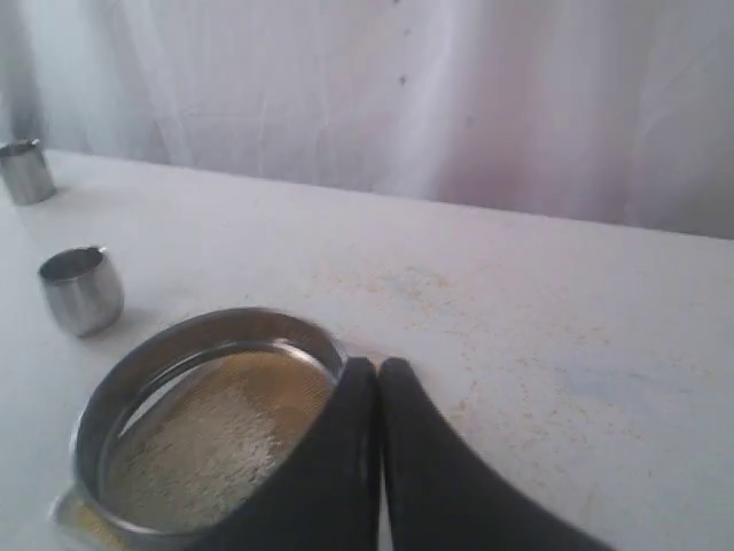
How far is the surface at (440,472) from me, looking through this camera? 7.5 centimetres.
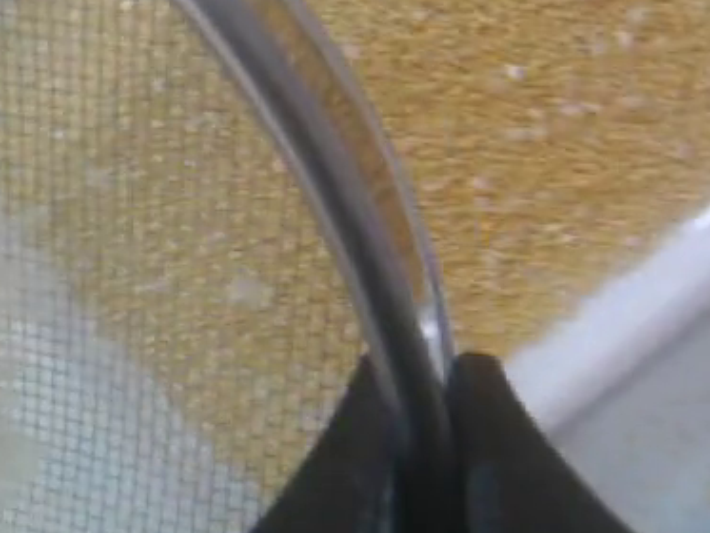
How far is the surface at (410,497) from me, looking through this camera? 9.6 centimetres.
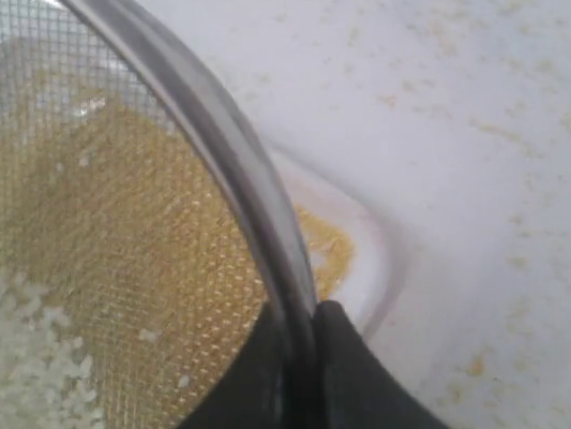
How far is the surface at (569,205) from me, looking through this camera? 19.6 centimetres.
